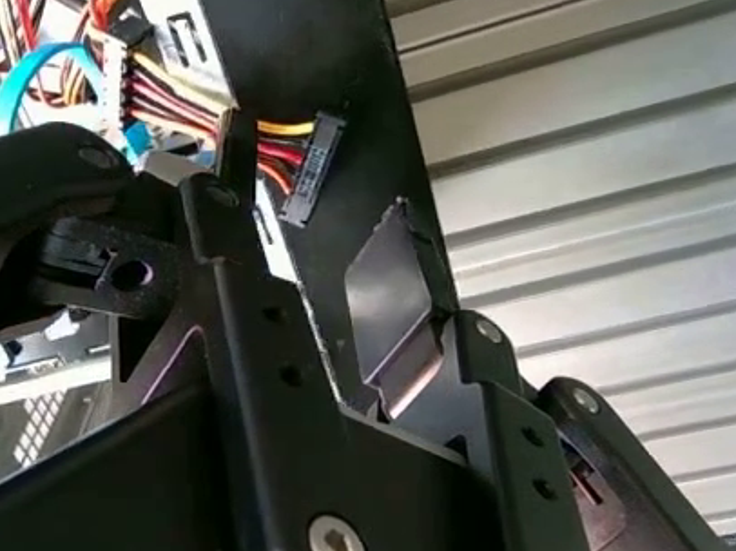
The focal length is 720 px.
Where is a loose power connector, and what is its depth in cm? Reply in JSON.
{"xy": [307, 167], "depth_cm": 14.4}
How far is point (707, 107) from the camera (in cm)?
32.2
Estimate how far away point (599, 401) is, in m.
0.12
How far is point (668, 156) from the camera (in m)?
0.33
